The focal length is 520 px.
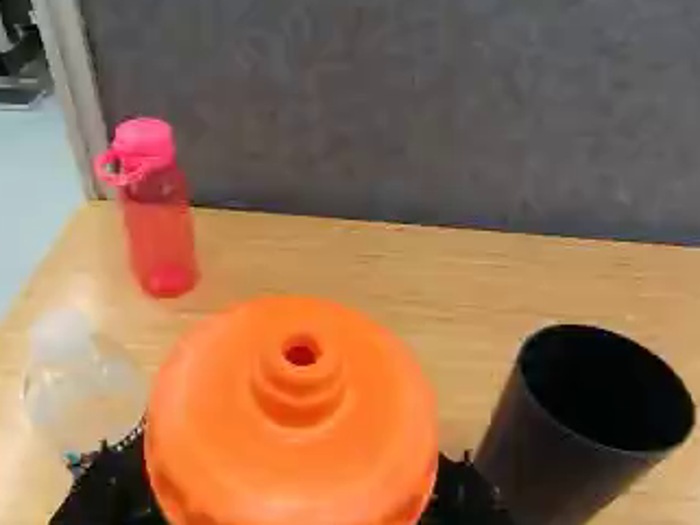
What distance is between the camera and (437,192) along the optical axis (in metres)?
0.69

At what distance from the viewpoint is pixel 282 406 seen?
0.10 m

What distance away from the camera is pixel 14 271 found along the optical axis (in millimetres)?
1524

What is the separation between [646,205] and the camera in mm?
710

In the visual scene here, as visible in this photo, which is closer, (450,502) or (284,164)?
(450,502)

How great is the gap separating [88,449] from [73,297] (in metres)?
0.31

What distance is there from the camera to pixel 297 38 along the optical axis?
57.9 centimetres

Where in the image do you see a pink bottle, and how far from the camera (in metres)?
(160, 232), 0.486 metres

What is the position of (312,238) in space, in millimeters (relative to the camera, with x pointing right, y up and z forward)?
(-48, 28, 645)

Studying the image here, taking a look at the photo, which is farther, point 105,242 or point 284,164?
point 284,164

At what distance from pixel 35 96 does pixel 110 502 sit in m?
2.90

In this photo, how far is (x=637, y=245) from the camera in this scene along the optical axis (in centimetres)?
70.0

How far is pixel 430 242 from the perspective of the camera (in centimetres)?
66.2

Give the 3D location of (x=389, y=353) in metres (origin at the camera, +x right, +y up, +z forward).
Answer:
(0.009, -0.022, 0.125)

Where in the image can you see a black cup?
(587,432)

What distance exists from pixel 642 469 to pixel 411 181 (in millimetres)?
466

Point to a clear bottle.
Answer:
(79, 384)

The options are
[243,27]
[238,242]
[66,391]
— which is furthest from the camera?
[238,242]

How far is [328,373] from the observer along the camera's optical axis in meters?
0.10
